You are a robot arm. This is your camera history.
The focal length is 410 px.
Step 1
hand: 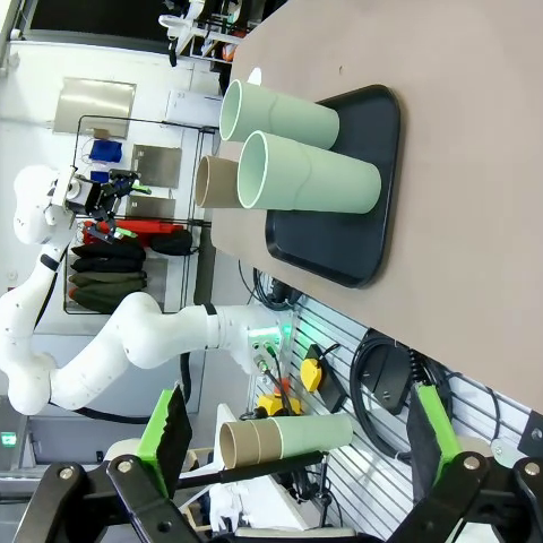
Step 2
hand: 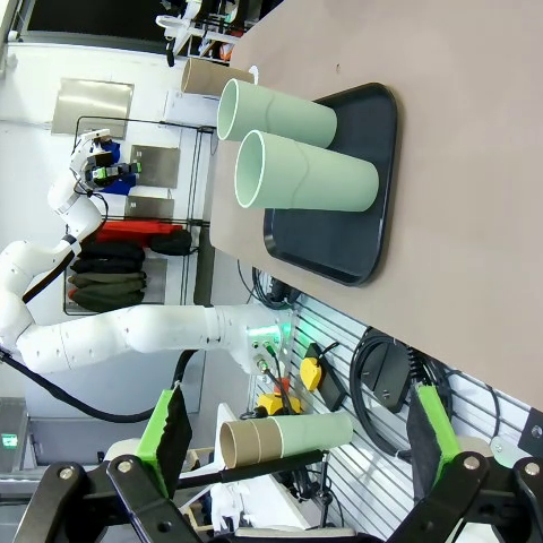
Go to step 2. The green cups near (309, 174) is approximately 7.4 cm in width.
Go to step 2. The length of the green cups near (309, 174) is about 17.2 cm.
